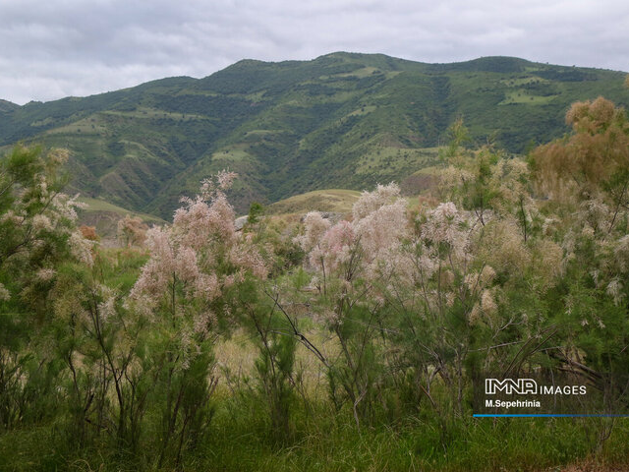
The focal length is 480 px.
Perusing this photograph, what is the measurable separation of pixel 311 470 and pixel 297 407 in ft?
4.42

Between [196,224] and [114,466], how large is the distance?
2.40m

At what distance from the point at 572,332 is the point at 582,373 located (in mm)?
1242

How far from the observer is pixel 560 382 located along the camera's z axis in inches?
229

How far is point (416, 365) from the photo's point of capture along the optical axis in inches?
219

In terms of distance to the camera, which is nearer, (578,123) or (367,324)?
(367,324)

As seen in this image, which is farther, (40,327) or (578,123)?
(578,123)

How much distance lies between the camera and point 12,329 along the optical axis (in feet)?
16.0

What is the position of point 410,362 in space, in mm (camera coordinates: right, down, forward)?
(1142, 1503, 5649)

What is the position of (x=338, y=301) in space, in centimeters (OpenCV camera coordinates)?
(29, 78, 572)

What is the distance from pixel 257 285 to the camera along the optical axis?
16.8ft

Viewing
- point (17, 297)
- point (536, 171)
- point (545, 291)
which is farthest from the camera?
point (536, 171)

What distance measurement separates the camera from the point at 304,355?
8994 mm

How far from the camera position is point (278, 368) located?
18.1 ft

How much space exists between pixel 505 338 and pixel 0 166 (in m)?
6.01

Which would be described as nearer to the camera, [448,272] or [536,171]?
[448,272]

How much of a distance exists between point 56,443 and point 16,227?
7.11 ft

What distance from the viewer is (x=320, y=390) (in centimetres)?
659

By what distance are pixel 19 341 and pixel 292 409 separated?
307 centimetres

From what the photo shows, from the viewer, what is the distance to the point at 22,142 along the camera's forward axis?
5457 mm

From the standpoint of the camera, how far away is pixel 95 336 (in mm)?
4863

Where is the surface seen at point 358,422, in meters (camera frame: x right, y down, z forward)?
(0.47, 1.98, 5.07)

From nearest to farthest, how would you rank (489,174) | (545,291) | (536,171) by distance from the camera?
(545,291), (489,174), (536,171)
